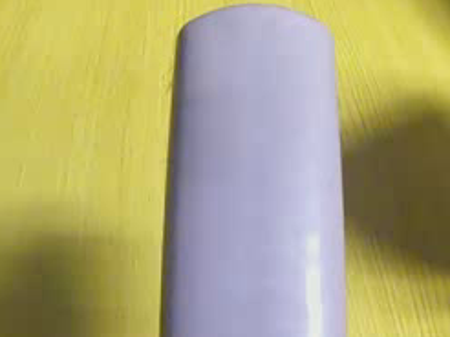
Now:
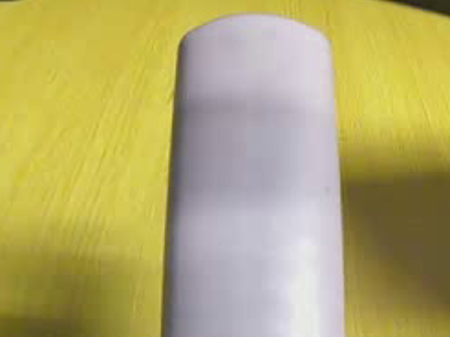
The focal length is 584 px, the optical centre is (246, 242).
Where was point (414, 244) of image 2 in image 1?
hidden
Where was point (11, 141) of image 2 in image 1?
out of view
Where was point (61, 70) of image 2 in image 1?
out of view
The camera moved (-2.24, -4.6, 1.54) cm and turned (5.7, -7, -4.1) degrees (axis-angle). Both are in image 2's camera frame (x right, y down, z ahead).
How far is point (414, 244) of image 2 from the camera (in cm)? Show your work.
Match in image 1: hidden, so can't triangulate
Depth ≈ 37.1 cm
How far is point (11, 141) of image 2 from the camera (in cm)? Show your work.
Match in image 1: out of view, so can't triangulate
Depth ≈ 36.7 cm
